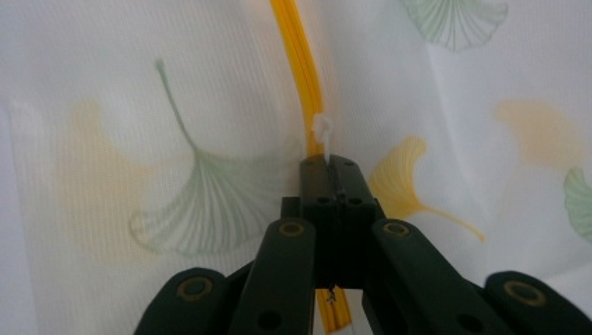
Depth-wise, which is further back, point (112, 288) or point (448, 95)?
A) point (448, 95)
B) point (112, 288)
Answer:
A
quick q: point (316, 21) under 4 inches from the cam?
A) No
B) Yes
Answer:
A
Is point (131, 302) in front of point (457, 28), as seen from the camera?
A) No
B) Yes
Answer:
B
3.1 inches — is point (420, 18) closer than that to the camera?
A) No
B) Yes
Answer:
A
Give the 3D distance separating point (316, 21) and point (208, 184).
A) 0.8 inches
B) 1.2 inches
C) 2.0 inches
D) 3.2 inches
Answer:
D
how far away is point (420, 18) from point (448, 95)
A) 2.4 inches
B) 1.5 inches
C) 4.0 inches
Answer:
B
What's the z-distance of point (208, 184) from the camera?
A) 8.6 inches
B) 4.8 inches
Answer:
B
